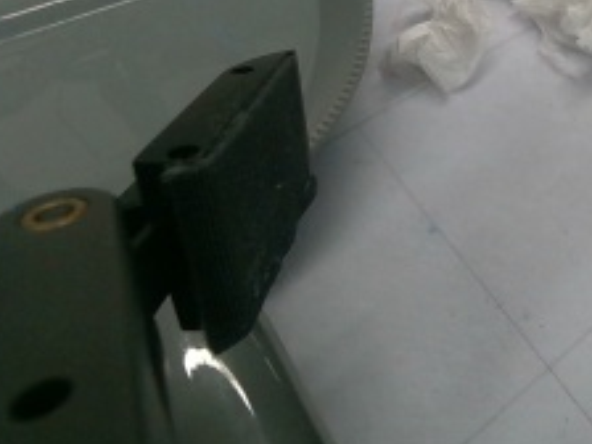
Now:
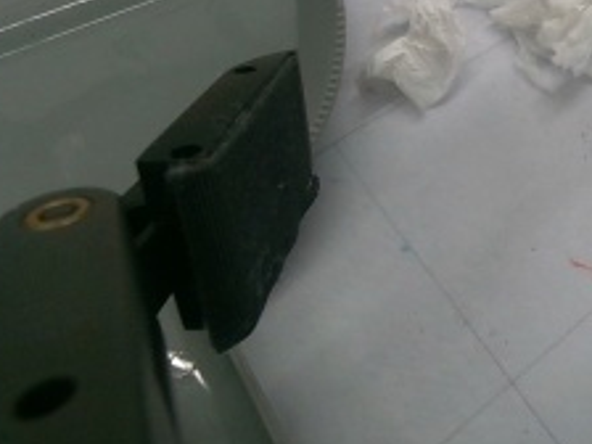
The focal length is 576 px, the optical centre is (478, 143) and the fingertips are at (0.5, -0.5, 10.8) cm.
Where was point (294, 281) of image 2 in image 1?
[316, 262]
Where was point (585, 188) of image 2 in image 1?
out of view
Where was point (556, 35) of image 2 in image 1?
[580, 21]
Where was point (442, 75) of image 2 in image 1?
[468, 57]
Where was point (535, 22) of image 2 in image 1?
[558, 9]
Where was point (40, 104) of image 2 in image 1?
[52, 86]
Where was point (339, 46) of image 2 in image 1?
[365, 32]
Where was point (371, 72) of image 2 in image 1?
[396, 53]
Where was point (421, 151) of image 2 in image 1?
[446, 134]
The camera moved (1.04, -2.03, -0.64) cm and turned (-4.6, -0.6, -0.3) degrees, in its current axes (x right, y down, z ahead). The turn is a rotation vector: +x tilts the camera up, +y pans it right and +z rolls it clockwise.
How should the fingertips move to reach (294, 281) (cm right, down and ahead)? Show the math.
In image 1: (316, 262)
Lens distortion: small
Corrected for the turn = (316, 262) rotated by (4.6, 0.6, 0.3) degrees = (324, 213)
Disparity in y = 213 - 281 = -68 px
Pixels from centre = 213 - 143 = 70 px
Depth = (focal length * move down - pixels from centre * move ahead) / disparity = (576 * (-2.03) - 70 * (-0.64)) / (-68) = (-1169.28 - (-44.8)) / (-68) = -1124.48 / (-68) = 16.5 cm
Right of the camera = (x - centre x) * depth / focal length = (294 - 478) * 16.5 / 576 = -5.3 cm
Down from the camera = (y - centre y) * depth / focal length = (281 - 143) * 16.5 / 576 = 4.0 cm
From the fingertips = (right, down, depth) - fingertips = (-5.3, 4.0, 16.5) - (0.5, -0.5, 10.8) = (-5.8, 4.5, 5.7) cm
Is that point where the fingertips would close? no
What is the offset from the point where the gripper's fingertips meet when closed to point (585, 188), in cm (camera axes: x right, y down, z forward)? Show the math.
In image 1: out of view, so can't triangulate
Depth by eye ~ 18.9 cm
Right of the camera = (x - centre x) * depth / focal length = (585 - 478) * 18.9 / 576 = 3.5 cm
Down from the camera = (y - centre y) * depth / focal length = (188 - 143) * 18.9 / 576 = 1.5 cm
From the fingertips = (right, down, depth) - fingertips = (3.5, 1.5, 18.9) - (0.5, -0.5, 10.8) = (3.0, 2.0, 8.1) cm
Is that point where the fingertips would close? no
